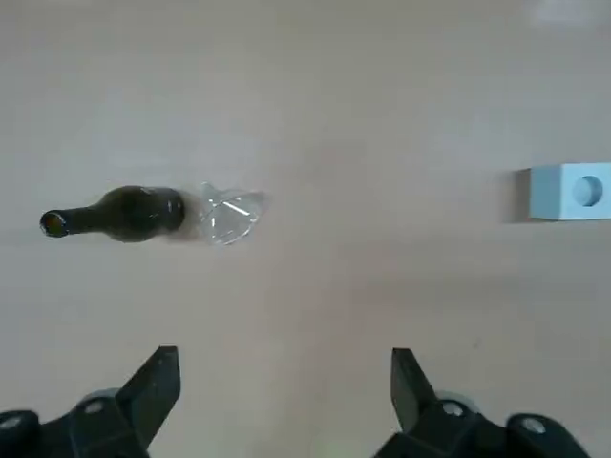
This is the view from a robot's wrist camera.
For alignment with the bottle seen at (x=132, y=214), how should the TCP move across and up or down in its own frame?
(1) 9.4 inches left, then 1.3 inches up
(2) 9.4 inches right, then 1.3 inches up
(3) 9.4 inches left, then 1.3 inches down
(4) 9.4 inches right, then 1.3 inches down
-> 1
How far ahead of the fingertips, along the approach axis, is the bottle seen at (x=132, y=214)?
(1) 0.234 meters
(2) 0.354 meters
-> 2
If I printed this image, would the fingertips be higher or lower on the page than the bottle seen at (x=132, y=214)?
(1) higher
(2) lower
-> 2
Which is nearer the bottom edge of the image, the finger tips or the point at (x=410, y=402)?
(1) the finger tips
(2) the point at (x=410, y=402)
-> 2
